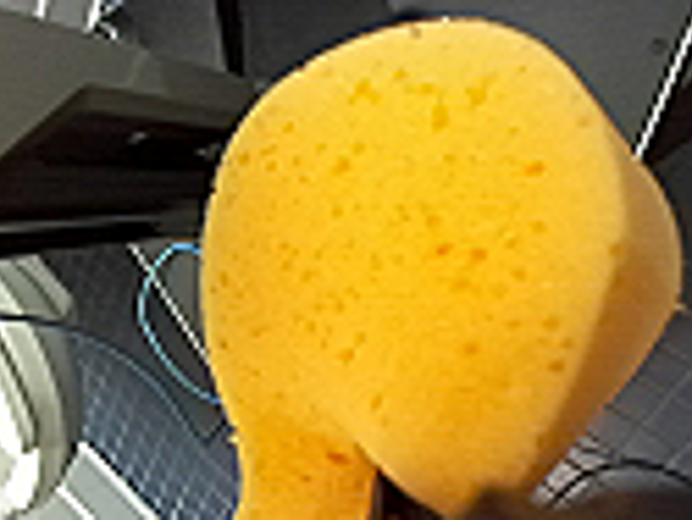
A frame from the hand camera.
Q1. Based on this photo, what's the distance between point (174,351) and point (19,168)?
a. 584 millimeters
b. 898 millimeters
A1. b. 898 millimeters

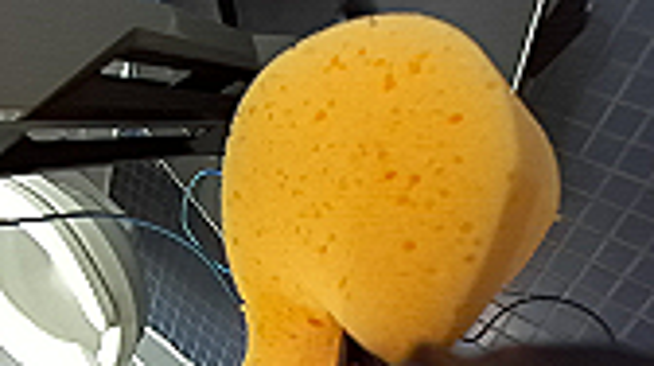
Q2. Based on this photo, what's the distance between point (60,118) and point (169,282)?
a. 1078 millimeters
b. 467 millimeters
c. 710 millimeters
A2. a. 1078 millimeters

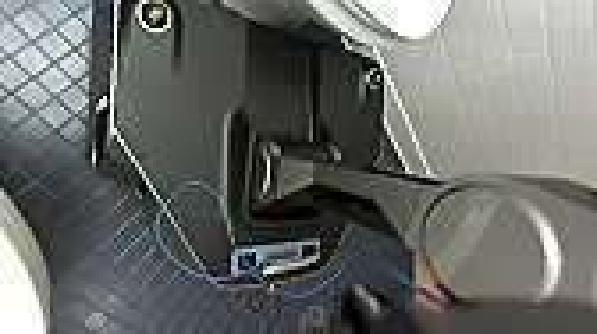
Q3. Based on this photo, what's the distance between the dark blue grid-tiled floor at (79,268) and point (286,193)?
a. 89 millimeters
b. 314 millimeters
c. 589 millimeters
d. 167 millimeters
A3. c. 589 millimeters

